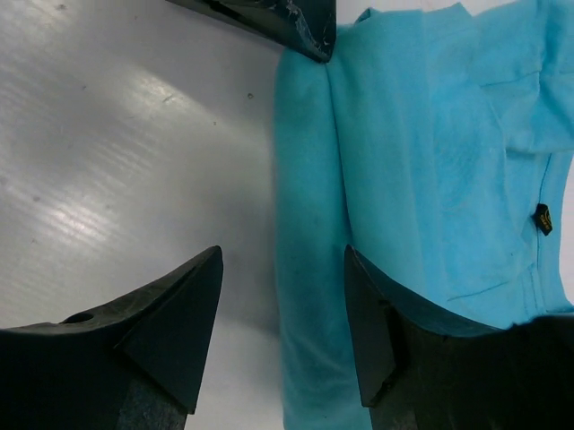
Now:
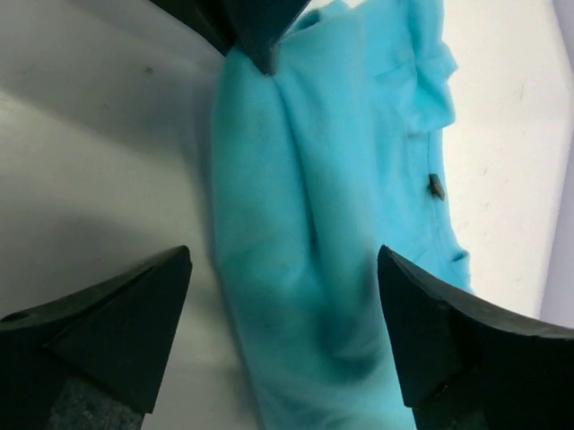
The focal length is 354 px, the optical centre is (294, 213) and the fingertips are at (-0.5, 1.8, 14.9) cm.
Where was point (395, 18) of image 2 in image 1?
[527, 27]
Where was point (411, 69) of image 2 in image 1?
[533, 82]
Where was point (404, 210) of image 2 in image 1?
[490, 230]
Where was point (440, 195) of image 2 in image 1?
[544, 229]
